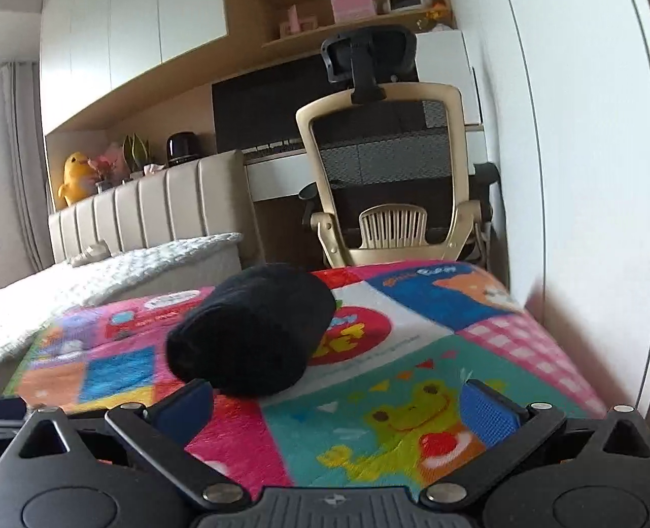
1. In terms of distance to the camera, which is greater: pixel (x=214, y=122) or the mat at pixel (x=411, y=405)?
pixel (x=214, y=122)
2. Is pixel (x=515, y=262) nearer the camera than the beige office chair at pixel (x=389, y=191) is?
Yes.
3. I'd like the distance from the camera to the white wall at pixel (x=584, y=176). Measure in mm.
343
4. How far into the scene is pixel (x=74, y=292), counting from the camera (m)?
0.932
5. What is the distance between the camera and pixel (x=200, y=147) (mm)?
2050
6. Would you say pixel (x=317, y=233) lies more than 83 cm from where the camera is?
Yes.
